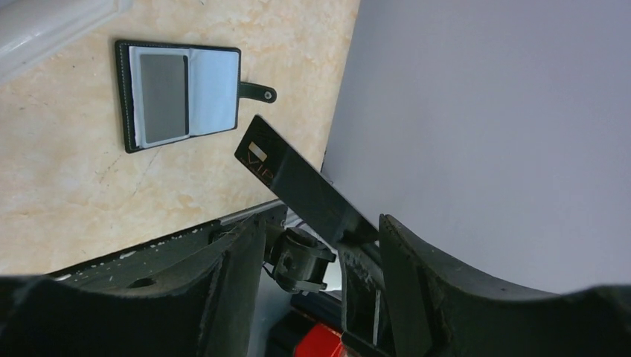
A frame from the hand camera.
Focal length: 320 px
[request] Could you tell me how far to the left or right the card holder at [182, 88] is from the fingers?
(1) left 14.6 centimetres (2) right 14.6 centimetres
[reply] 1
